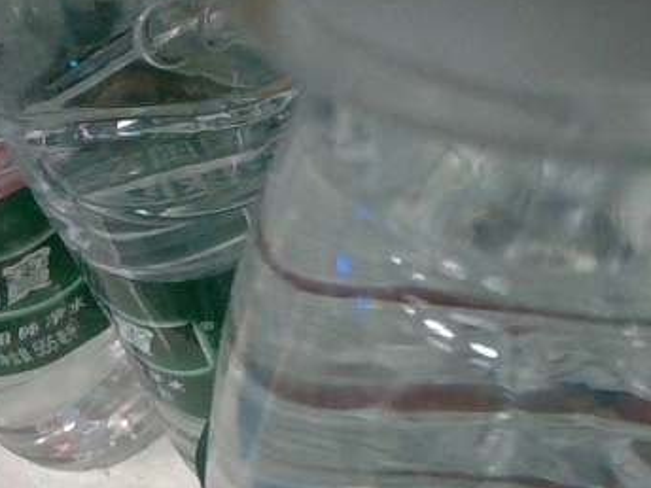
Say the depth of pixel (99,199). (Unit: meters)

0.147m

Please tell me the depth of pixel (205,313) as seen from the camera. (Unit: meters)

0.160m

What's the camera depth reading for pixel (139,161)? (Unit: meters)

0.141m

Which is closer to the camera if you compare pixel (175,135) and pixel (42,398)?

pixel (175,135)

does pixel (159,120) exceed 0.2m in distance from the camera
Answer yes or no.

no

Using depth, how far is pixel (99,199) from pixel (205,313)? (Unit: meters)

0.031m

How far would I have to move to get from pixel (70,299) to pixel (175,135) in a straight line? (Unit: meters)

0.082m

